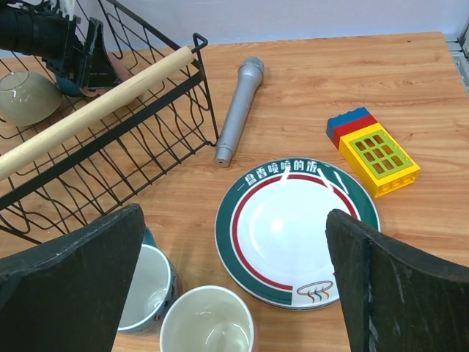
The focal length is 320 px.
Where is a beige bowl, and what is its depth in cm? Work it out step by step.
Position in the image: (28, 95)
Endpoints: (13, 72), (40, 120)
Apparent size = √((40 - 13)² + (120 - 72)²) = 55 px
Real size ≈ 10.1 cm
Distance = focal length × real size / apparent size = 320 × 10.1 / 55 = 58.8 cm
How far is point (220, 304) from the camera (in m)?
0.308
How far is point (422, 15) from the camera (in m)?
0.610
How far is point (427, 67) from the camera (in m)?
0.567
